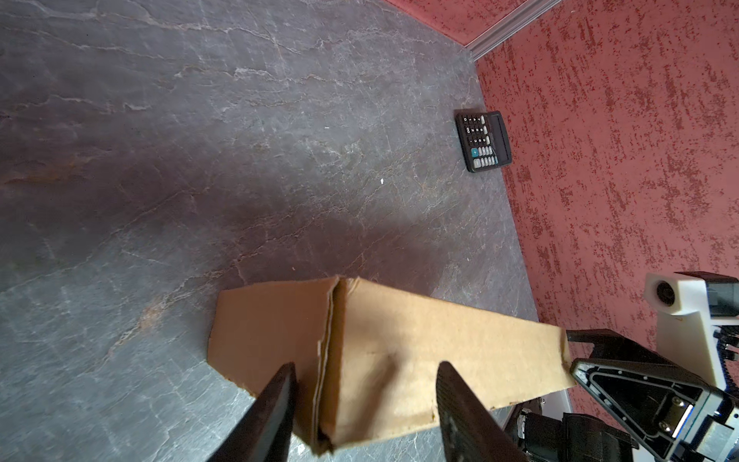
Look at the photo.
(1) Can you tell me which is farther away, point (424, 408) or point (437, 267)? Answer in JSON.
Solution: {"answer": "point (437, 267)"}
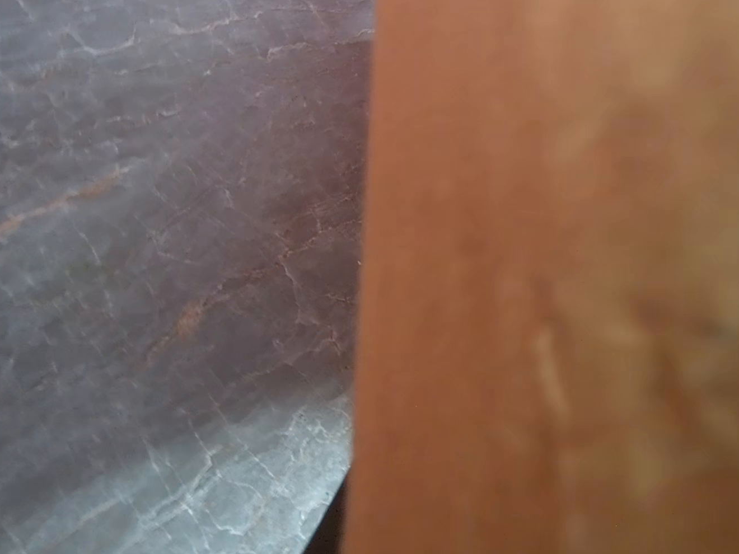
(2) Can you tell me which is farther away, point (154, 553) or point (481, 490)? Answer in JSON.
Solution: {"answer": "point (154, 553)"}
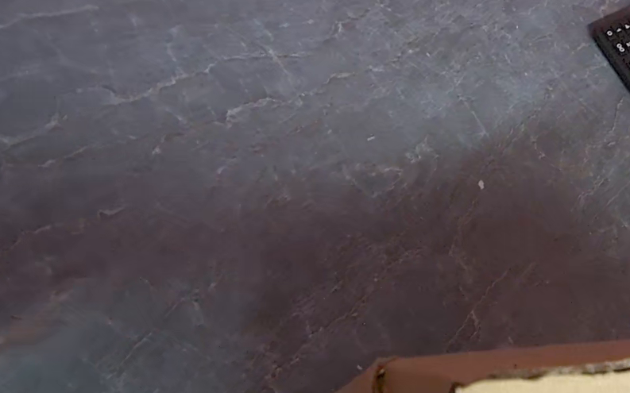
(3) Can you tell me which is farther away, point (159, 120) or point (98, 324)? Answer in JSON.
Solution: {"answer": "point (159, 120)"}
